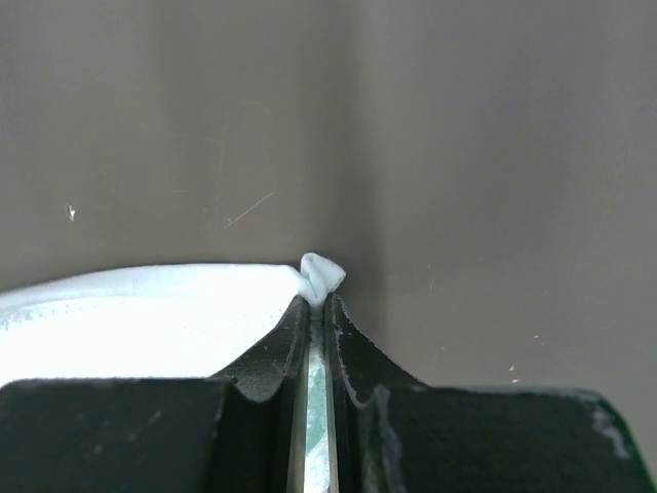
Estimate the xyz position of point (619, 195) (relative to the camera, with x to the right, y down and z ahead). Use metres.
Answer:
(0.096, -0.018, 0.131)

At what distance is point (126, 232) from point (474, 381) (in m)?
0.15

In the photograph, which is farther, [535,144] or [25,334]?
[25,334]

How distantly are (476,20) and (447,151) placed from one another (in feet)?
0.13

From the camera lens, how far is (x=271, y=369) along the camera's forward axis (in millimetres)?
81

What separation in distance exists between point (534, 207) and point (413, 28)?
71mm

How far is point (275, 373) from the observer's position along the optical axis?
7.9cm

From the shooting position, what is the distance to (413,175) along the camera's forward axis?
138mm

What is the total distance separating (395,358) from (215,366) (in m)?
0.07

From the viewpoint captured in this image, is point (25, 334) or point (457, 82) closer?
point (457, 82)

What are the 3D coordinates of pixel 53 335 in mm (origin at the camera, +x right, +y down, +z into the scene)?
(-115, 36, 167)

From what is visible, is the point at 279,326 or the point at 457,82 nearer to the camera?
the point at 279,326

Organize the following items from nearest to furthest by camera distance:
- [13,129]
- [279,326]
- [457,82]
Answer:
[279,326], [457,82], [13,129]

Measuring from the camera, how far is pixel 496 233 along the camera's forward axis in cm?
13.9

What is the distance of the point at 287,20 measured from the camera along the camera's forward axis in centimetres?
13.2

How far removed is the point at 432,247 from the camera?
0.469 ft

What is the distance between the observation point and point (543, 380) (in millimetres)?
148

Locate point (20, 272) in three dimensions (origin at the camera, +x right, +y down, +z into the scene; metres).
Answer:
(-0.130, 0.010, 0.168)

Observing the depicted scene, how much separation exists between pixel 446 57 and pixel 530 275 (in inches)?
3.13

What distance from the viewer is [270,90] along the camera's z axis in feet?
0.45

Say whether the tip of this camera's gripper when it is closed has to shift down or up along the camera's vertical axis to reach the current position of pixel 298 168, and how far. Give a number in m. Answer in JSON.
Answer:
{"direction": "up", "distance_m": 0.049}

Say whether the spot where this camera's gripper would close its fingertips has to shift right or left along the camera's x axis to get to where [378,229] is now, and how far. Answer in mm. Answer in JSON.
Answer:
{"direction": "right", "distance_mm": 21}

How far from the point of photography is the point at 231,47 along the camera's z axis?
13.7cm

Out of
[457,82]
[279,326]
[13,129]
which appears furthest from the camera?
[13,129]

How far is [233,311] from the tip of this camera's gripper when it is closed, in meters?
0.03

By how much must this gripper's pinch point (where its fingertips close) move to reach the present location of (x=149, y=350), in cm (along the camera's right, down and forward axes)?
(-6.9, 2.1, 1.3)
